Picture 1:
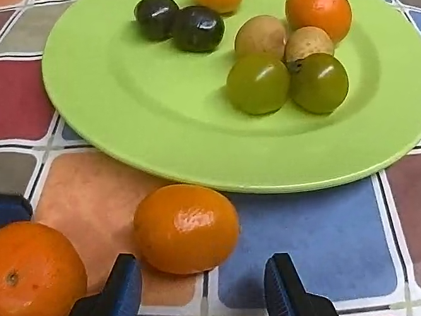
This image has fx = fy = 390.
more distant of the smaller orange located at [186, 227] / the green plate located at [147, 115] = the green plate
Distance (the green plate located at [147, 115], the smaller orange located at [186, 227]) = 0.065m
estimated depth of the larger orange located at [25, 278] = 0.100m
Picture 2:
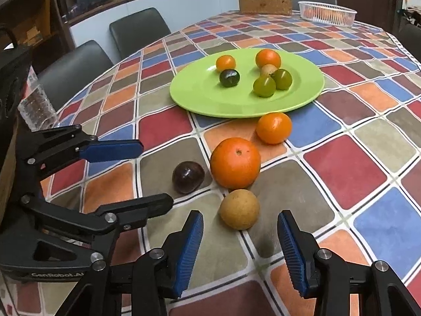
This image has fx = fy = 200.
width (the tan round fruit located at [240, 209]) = 0.027m
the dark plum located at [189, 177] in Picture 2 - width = 0.026m
